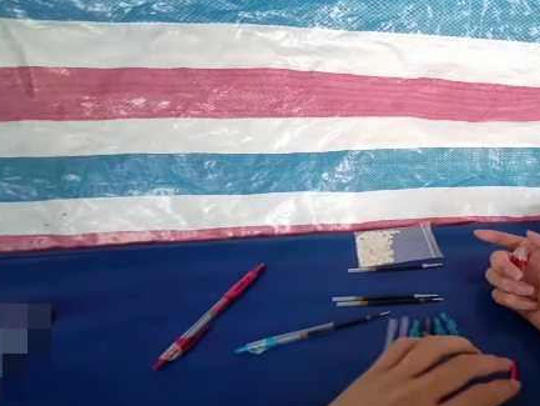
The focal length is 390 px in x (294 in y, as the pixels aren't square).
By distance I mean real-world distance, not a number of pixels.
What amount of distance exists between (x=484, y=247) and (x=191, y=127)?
386mm

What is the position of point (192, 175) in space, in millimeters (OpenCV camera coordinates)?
(-85, -45, 535)

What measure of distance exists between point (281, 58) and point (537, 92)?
0.262 metres

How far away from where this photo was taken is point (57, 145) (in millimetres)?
533

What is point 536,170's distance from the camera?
0.418 m

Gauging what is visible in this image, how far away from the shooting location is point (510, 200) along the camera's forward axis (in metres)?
0.453

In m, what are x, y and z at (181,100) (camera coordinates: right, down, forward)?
(-0.088, -0.143, 0.461)

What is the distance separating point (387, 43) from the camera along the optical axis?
1.103 feet

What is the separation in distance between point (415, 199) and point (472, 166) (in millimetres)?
96

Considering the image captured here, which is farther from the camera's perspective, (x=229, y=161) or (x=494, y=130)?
(x=229, y=161)

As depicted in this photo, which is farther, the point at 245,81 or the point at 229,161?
the point at 229,161

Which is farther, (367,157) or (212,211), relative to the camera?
(212,211)

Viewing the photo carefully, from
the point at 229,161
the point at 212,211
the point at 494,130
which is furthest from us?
the point at 212,211

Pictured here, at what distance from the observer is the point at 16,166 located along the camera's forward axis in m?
0.571

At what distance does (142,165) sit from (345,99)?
26.2cm

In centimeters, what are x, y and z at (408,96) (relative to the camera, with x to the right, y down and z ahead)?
(13.4, -14.6, 37.8)

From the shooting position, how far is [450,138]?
1.393 ft

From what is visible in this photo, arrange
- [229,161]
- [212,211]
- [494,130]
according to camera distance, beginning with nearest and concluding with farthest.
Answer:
[494,130]
[229,161]
[212,211]

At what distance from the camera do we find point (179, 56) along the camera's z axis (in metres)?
0.411

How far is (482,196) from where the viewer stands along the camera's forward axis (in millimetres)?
465

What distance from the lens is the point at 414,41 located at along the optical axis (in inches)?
12.87

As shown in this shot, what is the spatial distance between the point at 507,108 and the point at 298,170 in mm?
269

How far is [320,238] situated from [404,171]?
0.155m
